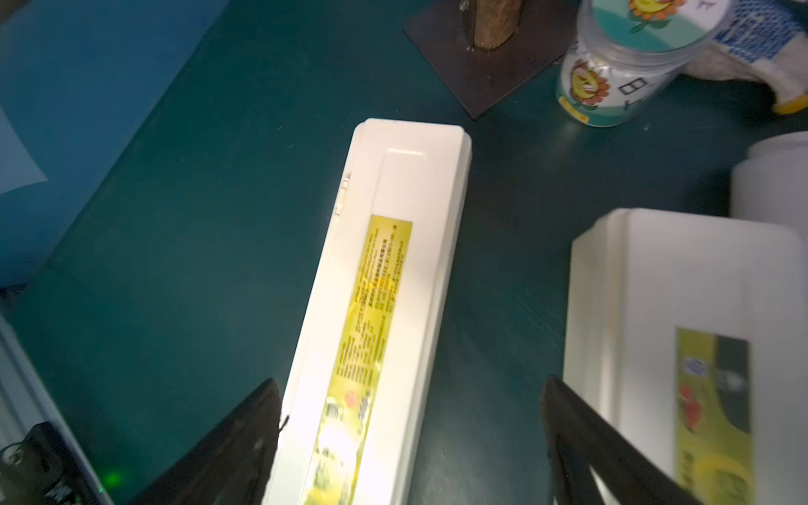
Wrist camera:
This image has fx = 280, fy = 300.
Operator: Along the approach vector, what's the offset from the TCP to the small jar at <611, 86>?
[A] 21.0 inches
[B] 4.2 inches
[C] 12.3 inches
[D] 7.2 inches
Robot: [D]
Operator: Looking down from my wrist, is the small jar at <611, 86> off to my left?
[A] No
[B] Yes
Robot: [A]
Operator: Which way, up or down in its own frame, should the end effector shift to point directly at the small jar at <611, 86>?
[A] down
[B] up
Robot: [B]
